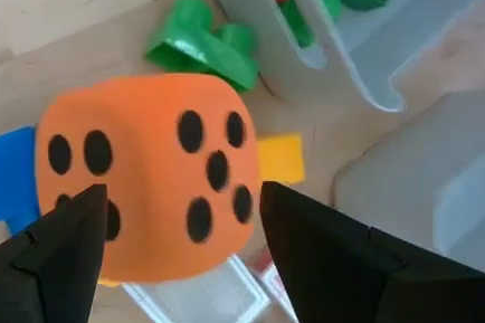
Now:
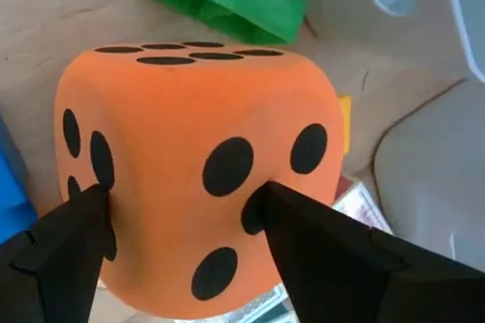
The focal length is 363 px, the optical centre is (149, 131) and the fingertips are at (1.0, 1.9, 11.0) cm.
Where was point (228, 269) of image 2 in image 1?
[208, 216]
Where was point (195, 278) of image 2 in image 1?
[188, 221]
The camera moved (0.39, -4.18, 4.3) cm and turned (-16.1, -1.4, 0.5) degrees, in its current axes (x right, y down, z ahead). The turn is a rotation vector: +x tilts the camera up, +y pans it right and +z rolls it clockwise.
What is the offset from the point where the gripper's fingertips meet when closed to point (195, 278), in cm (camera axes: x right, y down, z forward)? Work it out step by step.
Match in image 1: (188, 221)
Lens distortion: small
With the camera's turn undone = (188, 221) rotated by (16.1, 1.4, -0.5) degrees = (196, 117)
Shift in y = 117 - 278 = -161 px
Pixels from centre = 117 - 131 = -14 px
Depth = (focal length * move down - pixels from centre * move ahead) / shift = (363 * (-4.18) - (-14) * 4.3) / (-161) = (-1517.34 - (-60.2)) / (-161) = -1457.14 / (-161) = 9.1 cm
Right of the camera = (x - centre x) * depth / focal length = (195 - 149) * 9.1 / 363 = 1.2 cm
Down from the camera = (y - centre y) * depth / focal length = (278 - 131) * 9.1 / 363 = 3.7 cm
Offset = (right, down, depth) - fingertips = (1.2, 3.7, 9.1) - (1.0, 1.9, 11.0) = (0.2, 1.8, -1.9) cm
Would the fingertips close on that exact spot? maybe
